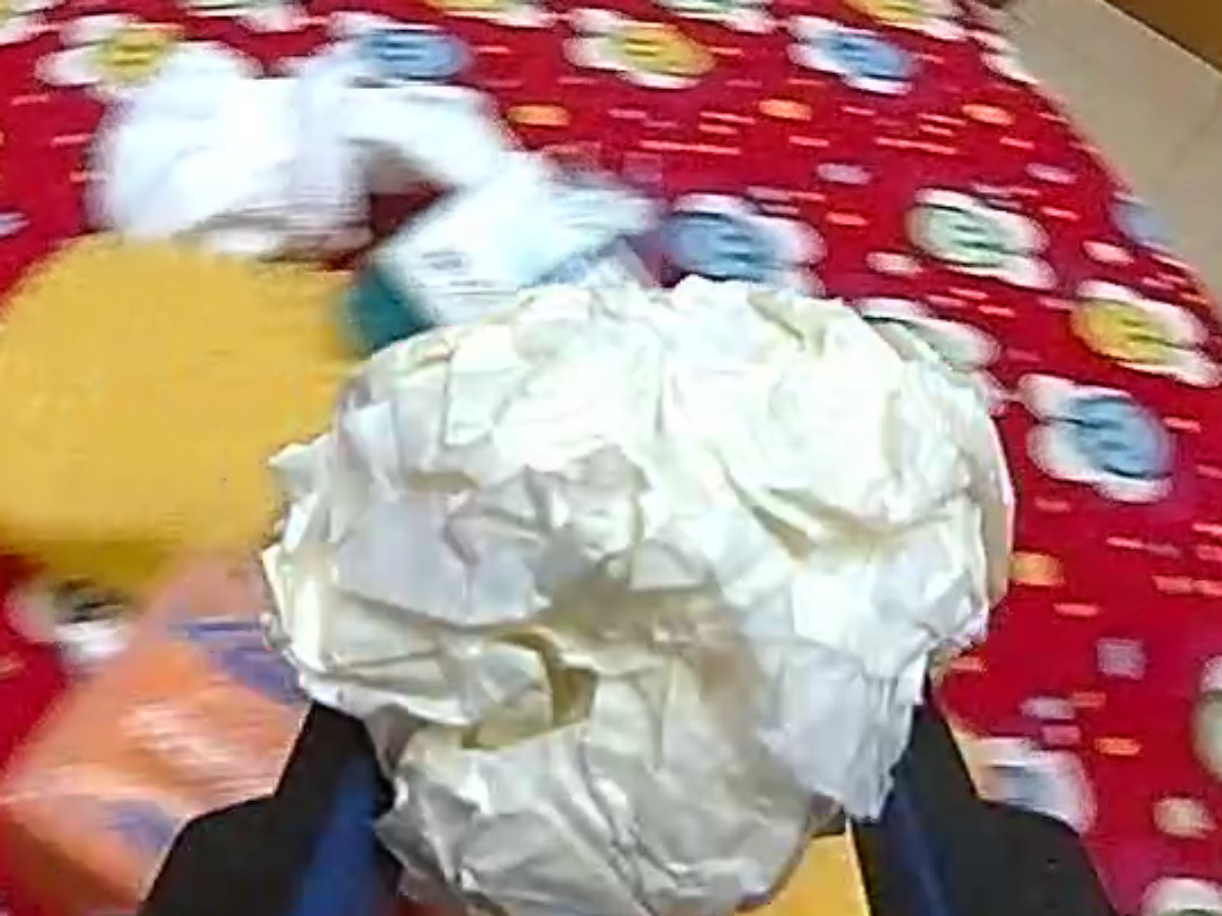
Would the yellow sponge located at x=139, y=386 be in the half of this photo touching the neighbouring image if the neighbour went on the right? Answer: no
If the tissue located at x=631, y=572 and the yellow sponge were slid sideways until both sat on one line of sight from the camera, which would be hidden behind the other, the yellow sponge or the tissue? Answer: the yellow sponge
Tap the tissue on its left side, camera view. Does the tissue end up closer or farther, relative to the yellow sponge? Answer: farther
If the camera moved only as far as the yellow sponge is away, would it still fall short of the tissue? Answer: no
